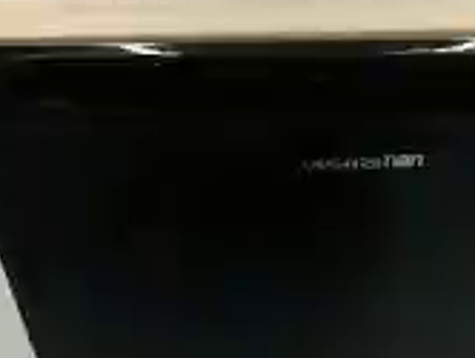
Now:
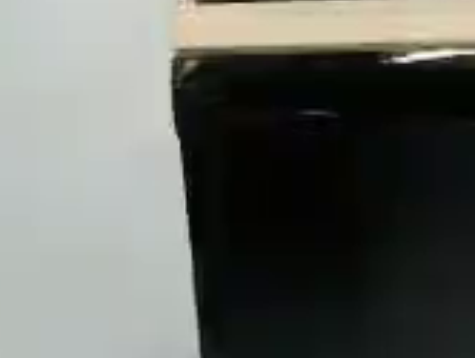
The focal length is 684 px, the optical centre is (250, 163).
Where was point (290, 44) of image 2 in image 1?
[69, 36]
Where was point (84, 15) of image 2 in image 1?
hidden
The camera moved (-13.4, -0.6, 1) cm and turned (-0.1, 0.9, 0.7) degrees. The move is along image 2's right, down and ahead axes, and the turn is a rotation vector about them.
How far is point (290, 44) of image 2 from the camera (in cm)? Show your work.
Match in image 1: (69, 36)
Lens distortion: small
Corrected for the turn = (69, 36) rotated by (0.1, -0.9, -0.7) degrees = (56, 37)
Disparity in x = 56 - 290 = -234 px
Pixels from centre = 56 - 250 = -194 px
Depth = (focal length · move right - pixels from centre · move ahead) / disparity = (684 · (-13.4) - (-194) · 1) / (-234) = (-9165.6 - (-194)) / (-234) = -8971.6 / (-234) = 38.3 cm
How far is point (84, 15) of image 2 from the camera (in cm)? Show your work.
Match in image 1: hidden, so can't triangulate
Estimated depth ≈ 206.7 cm
